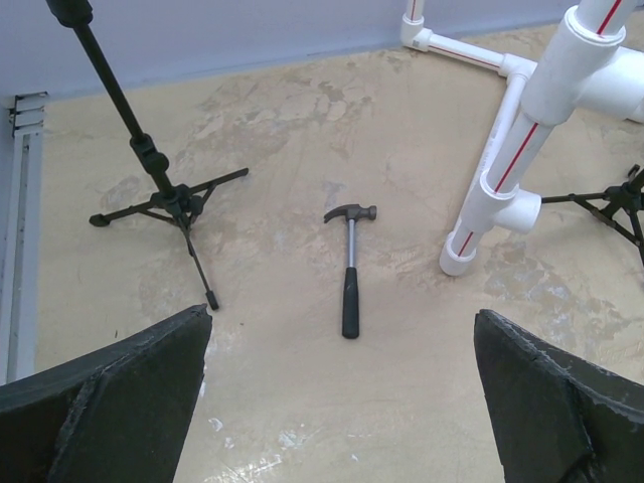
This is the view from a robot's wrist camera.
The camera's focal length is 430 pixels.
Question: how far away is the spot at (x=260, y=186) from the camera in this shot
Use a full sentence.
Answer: The range from the camera to the spot at (x=260, y=186) is 0.568m.

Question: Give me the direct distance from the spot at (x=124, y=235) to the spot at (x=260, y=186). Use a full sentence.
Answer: Going straight from the spot at (x=124, y=235) to the spot at (x=260, y=186) covers 0.170m.

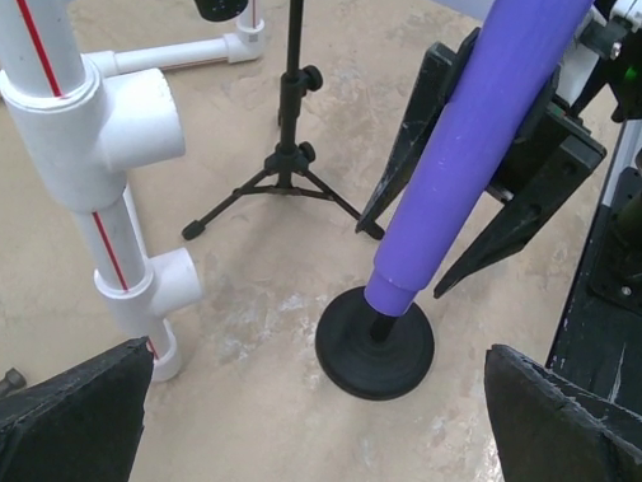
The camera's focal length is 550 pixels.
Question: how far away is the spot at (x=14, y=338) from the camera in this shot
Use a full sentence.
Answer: The range from the camera to the spot at (x=14, y=338) is 0.479m.

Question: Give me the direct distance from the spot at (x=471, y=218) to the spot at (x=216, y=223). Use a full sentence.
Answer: Going straight from the spot at (x=471, y=218) to the spot at (x=216, y=223) covers 0.274m.

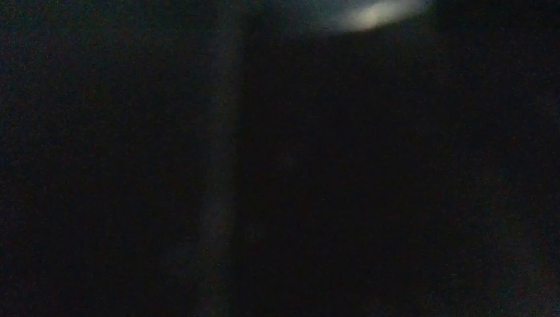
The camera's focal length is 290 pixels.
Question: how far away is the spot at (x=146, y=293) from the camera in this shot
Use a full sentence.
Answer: The range from the camera to the spot at (x=146, y=293) is 0.024m.

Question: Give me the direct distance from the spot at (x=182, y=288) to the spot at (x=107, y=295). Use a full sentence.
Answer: Going straight from the spot at (x=182, y=288) to the spot at (x=107, y=295) covers 0.006m.

